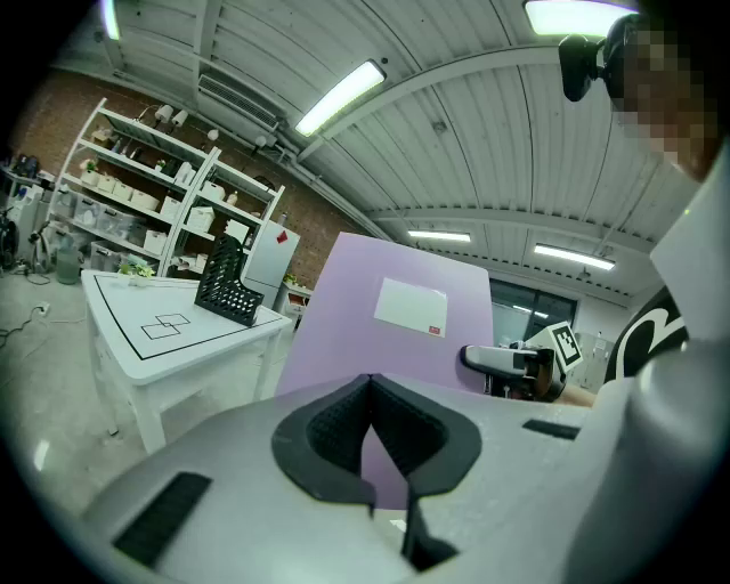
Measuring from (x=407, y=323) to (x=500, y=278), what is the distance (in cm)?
501.2

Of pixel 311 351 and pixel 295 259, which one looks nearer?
pixel 311 351

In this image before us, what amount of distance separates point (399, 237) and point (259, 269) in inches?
147.22

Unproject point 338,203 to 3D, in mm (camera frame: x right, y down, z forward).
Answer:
(-572, -1724, 3144)

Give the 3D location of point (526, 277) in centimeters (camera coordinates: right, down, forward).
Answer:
(372.2, -31.9, 319.2)

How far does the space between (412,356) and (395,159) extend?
2687 millimetres

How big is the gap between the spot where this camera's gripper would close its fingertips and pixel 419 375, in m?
0.087

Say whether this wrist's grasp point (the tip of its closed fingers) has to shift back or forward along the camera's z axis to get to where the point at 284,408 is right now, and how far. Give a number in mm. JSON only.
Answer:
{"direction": "back", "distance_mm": 38}

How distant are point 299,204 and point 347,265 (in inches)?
131.32

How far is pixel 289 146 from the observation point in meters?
2.047

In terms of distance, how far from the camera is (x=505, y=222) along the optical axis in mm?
2007

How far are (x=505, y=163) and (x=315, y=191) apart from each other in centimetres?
309.0

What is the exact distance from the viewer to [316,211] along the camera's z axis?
10.354ft

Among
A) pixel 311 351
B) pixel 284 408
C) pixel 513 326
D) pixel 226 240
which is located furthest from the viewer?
pixel 513 326

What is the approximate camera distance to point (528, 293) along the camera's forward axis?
358.0cm

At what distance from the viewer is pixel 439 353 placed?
0.182 m

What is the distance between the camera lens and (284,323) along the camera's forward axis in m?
0.849

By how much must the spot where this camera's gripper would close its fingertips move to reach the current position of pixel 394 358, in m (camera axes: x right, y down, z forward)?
(0.021, 0.019, 0.067)

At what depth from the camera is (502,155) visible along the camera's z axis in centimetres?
125.9

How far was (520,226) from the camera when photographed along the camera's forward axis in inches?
74.18

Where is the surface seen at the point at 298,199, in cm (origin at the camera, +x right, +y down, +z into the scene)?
(-127.5, -170.8, 284.1)

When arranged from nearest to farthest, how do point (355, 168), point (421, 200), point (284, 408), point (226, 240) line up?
point (284, 408)
point (226, 240)
point (355, 168)
point (421, 200)

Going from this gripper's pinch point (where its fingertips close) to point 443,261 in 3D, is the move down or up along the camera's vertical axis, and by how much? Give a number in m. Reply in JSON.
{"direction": "up", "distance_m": 0.097}

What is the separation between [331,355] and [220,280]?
0.680 meters

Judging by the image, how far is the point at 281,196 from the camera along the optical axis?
2.622 m

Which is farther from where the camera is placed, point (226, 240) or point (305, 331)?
point (226, 240)
